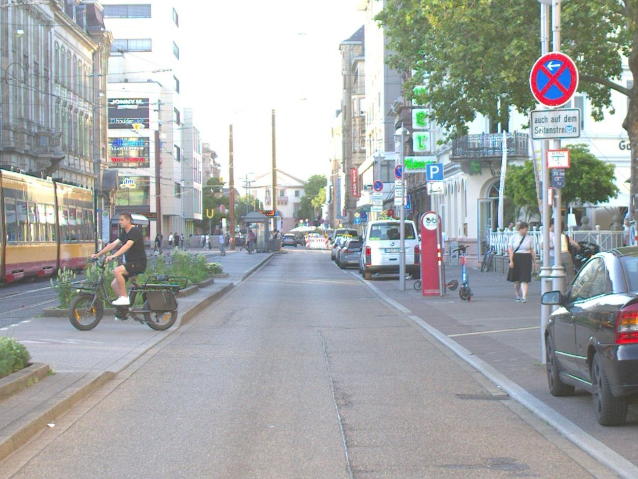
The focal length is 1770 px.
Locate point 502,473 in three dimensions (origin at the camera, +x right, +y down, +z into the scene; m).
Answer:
(1.23, 1.55, 11.83)

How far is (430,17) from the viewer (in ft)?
123

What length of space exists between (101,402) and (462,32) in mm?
23718

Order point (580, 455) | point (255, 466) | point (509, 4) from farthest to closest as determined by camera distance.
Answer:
point (509, 4) → point (580, 455) → point (255, 466)

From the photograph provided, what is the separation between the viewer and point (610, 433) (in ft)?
45.8

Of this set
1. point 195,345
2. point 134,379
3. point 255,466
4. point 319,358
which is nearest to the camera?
point 255,466

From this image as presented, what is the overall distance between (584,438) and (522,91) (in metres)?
31.7

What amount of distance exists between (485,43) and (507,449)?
2528 centimetres

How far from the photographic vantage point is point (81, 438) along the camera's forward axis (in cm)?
1329

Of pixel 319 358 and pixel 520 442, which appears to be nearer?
pixel 520 442

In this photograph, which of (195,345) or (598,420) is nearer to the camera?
(598,420)

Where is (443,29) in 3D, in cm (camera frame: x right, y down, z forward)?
(295, -494, 4201)

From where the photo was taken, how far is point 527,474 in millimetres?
11769

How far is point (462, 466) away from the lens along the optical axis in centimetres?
1199

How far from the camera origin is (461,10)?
123 feet

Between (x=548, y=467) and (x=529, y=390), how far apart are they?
577 centimetres

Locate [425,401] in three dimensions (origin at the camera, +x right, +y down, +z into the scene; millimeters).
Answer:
(1002, 1508, 16652)

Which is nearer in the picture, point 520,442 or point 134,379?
point 520,442

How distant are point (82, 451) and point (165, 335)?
14.3 m

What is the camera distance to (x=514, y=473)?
11.8 m

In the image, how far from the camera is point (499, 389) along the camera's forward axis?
1824cm

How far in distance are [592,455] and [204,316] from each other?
19.3m

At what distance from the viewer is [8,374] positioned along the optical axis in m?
16.0
